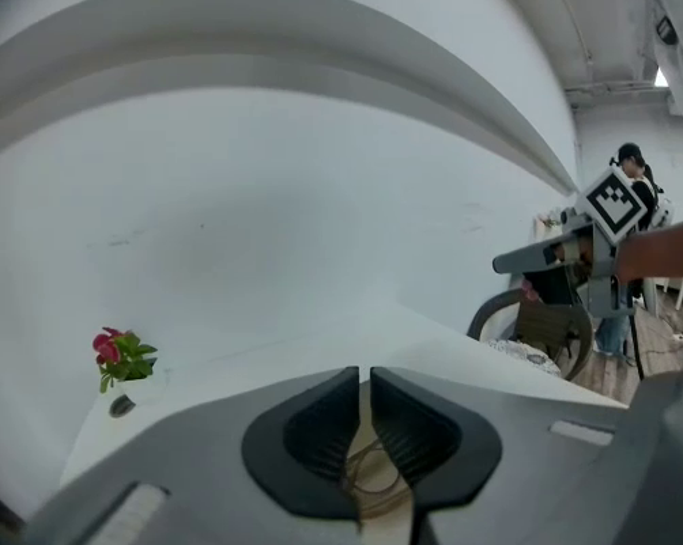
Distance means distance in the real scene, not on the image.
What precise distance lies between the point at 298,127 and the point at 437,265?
1.987 ft

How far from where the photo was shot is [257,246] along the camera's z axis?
420mm

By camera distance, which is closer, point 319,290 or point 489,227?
point 319,290

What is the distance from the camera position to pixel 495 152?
761 mm

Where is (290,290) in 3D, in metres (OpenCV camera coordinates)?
(-0.118, 0.041, 0.468)

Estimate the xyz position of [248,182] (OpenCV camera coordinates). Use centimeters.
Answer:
(-19.3, -18.1, 38.6)

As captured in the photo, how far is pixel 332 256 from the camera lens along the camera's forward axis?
49.9 cm

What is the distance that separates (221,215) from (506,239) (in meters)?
1.30

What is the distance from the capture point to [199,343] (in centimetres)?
39.6

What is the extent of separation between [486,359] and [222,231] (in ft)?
1.89

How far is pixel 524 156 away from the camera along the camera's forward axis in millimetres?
941

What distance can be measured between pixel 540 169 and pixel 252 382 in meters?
2.26

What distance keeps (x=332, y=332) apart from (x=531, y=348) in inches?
38.63

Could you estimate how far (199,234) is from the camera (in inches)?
14.35

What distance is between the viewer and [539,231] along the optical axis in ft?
3.86

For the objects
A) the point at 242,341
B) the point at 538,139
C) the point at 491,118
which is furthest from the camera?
the point at 538,139

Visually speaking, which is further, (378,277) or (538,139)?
(538,139)

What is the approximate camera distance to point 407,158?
542mm

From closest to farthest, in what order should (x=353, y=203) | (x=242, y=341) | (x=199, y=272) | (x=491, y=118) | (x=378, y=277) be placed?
(x=199, y=272), (x=242, y=341), (x=353, y=203), (x=378, y=277), (x=491, y=118)

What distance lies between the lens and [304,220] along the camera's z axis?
45.2cm

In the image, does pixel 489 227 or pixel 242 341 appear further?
pixel 489 227

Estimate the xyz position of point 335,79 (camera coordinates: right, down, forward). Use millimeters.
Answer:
(-29, -489, 404)

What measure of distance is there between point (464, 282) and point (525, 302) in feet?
1.39
